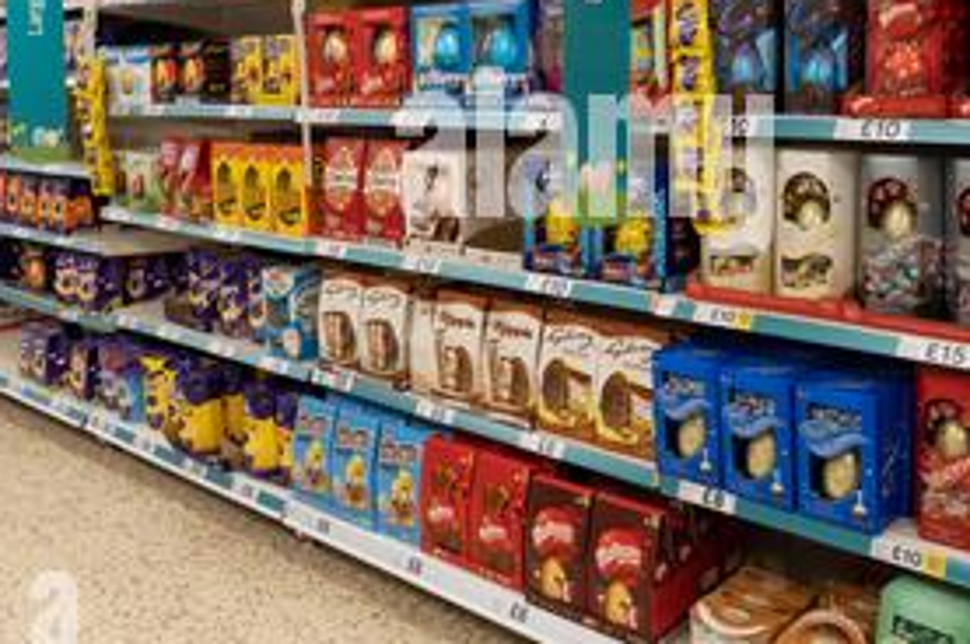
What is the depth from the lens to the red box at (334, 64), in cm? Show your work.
Edge pixels: (329, 11), (334, 107)
Real span across the view ≈ 27.5 cm
Apparent span = √((334 - 329)² + (107 - 11)²) = 96 px
Focal length ≈ 1040 px
Depth = focal length × real span / apparent span = 1040 × 27.5 / 96 = 297.9 cm
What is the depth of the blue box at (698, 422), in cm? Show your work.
Edge pixels: (694, 341), (683, 480)
Real span across the view ≈ 29.3 cm
Apparent span = √((694 - 683)² + (480 - 341)²) = 139 px
Depth = focal length × real span / apparent span = 1040 × 29.3 / 139 = 219.2 cm
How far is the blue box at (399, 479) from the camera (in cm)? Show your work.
Edge pixels: (406, 419), (393, 537)
Real span across the view ≈ 32.3 cm
Apparent span = √((406 - 393)² + (537 - 419)²) = 119 px
Depth = focal length × real span / apparent span = 1040 × 32.3 / 119 = 282.3 cm
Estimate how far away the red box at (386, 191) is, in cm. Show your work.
Edge pixels: (383, 140), (384, 242)
Real span across the view ≈ 28.5 cm
Apparent span = √((384 - 383)² + (242 - 140)²) = 102 px
Depth = focal length × real span / apparent span = 1040 × 28.5 / 102 = 290.6 cm
